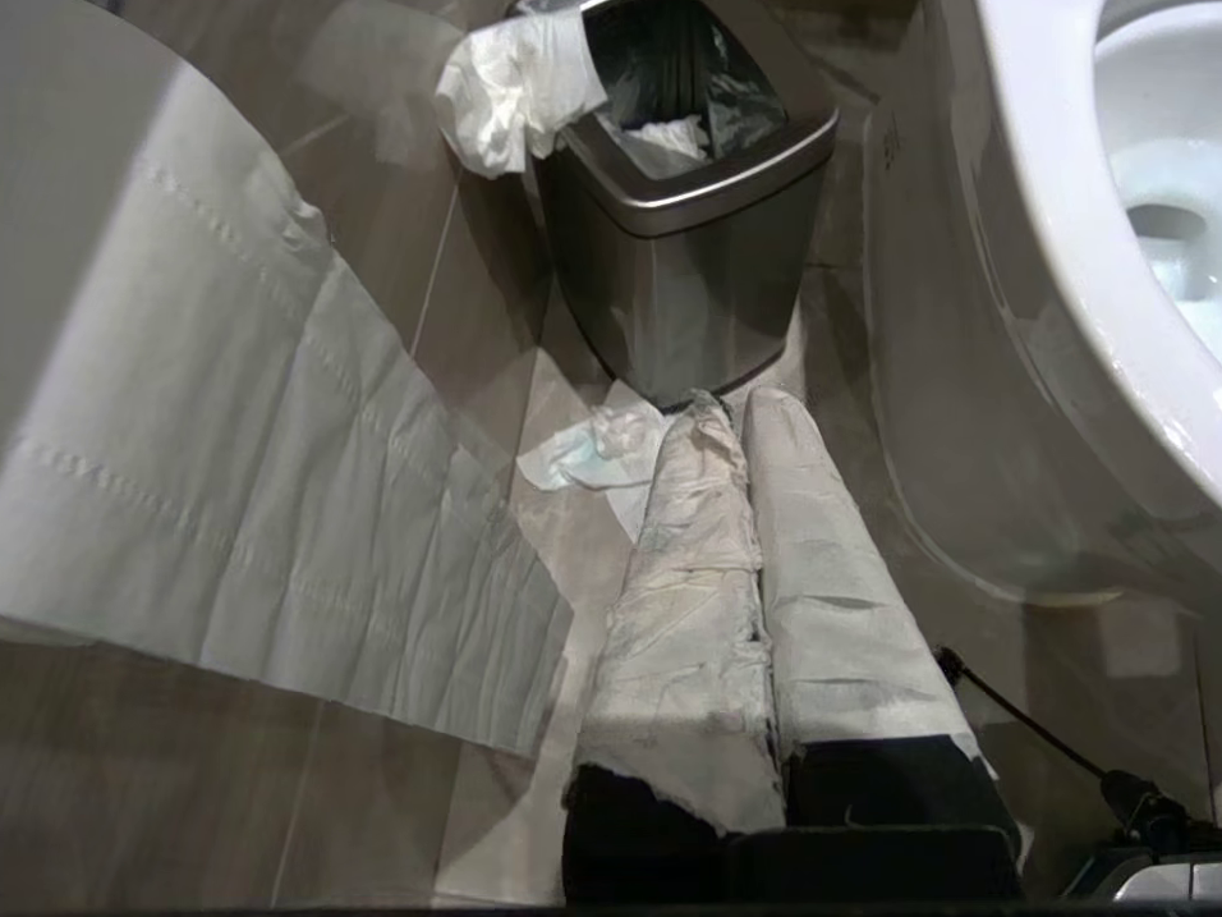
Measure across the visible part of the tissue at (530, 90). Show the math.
Real span ≈ 10.5 cm
Edge pixels: (439, 119), (595, 70)
Apparent span = sqrt((595 - 439)^2 + (119 - 70)^2) = 164 px
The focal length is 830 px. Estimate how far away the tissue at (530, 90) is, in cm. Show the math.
Depth = focal length * real span / apparent span = 830 * 10.5 / 164 = 53.1 cm
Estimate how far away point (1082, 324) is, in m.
0.35
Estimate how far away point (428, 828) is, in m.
0.64
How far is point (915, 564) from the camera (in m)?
0.76
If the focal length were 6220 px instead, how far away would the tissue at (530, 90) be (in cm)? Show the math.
Depth = focal length * real span / apparent span = 6220 * 10.5 / 164 = 398.2 cm
